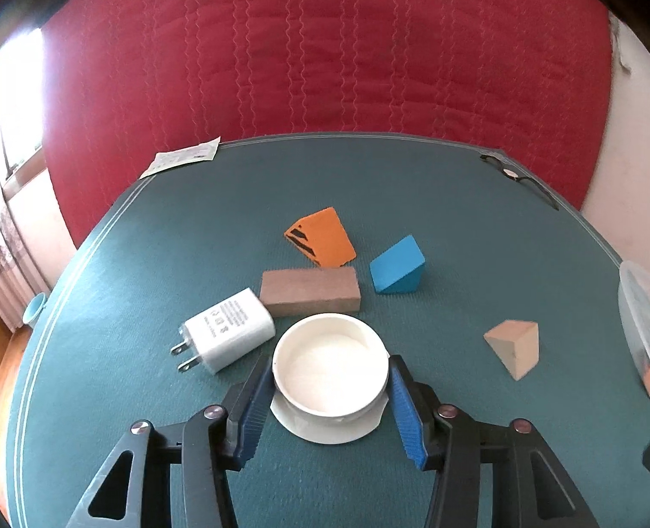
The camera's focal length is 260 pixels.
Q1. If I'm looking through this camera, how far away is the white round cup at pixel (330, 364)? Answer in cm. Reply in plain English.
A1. Somewhere near 11.0 centimeters.

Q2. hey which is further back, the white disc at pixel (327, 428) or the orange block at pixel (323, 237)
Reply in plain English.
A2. That's the orange block.

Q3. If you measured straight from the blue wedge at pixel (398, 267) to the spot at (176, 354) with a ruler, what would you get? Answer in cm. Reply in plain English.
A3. That's roughly 14.5 centimeters.

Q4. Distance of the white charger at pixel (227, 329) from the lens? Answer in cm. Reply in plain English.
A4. Depth: 12.5 centimeters.

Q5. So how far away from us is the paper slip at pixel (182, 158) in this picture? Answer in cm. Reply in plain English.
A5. The camera is 39.7 centimeters from the paper slip at pixel (182, 158).

